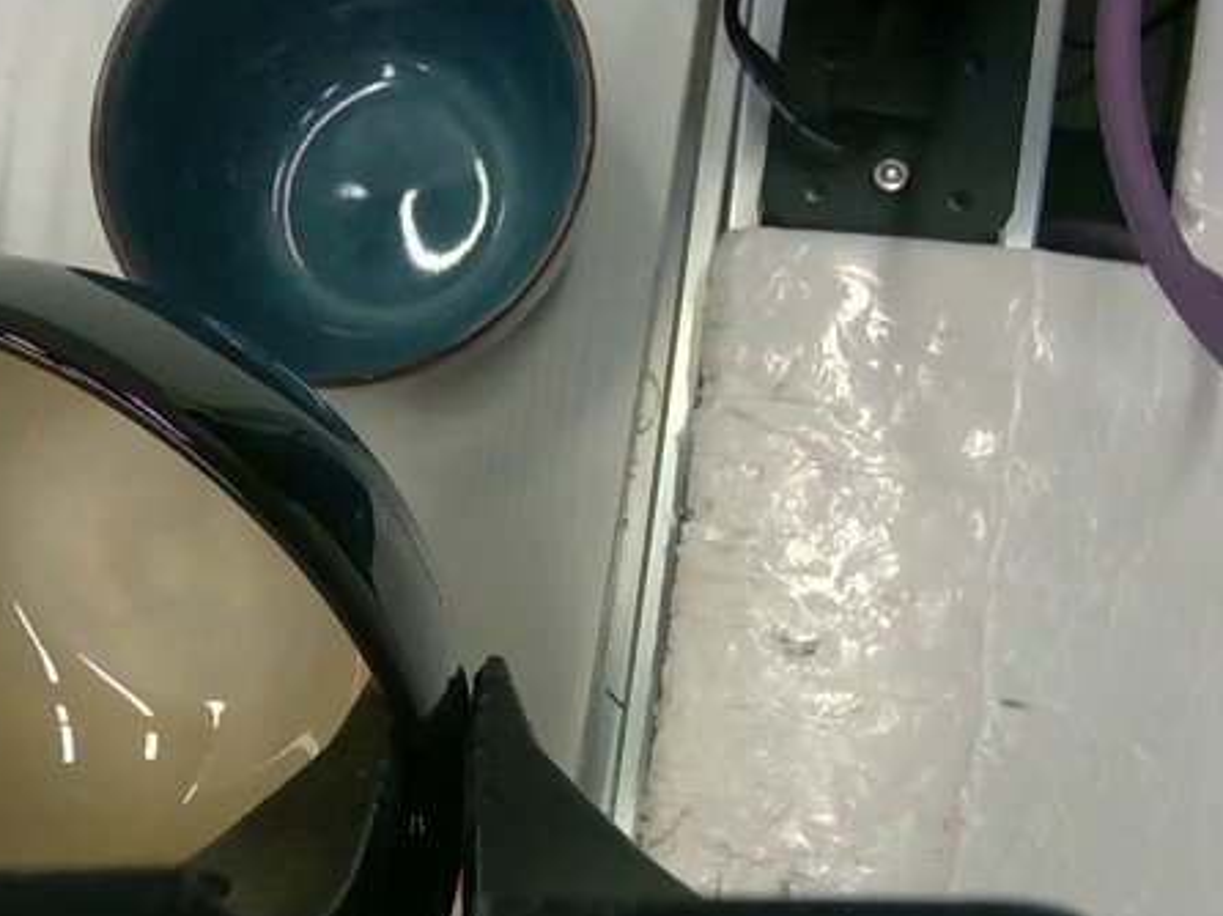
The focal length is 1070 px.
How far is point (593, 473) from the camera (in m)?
0.33
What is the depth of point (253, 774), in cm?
15.9
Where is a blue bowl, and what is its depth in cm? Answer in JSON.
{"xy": [346, 113], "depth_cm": 34.2}
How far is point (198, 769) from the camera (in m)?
0.16
